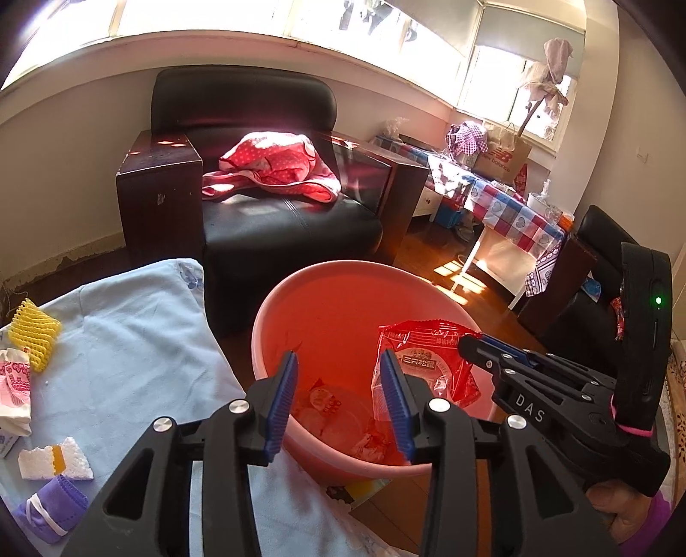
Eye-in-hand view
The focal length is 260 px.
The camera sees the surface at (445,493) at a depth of 4.3 centimeters.
